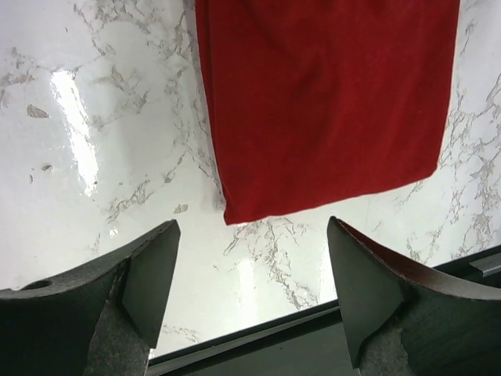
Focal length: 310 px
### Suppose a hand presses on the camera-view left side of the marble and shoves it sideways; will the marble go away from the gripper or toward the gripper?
toward the gripper

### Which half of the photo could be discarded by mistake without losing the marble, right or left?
right

